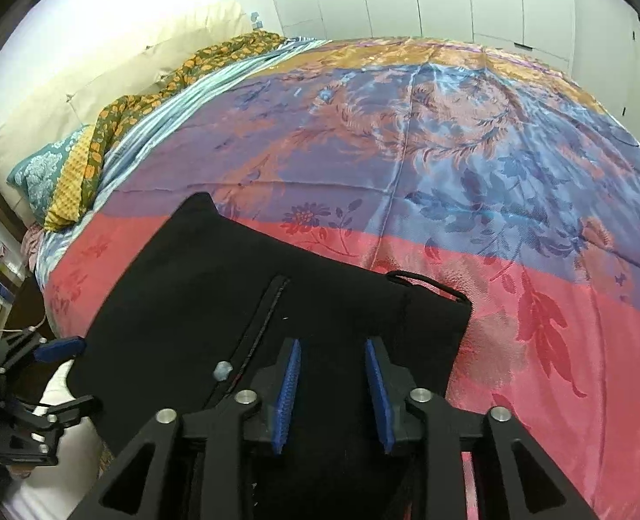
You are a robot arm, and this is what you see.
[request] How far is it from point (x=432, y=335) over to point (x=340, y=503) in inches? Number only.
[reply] 3.4
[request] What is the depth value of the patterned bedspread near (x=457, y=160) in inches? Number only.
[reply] 10.8
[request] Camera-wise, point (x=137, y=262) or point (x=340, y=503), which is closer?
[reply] point (x=340, y=503)
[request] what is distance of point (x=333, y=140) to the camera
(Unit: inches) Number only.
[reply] 14.1
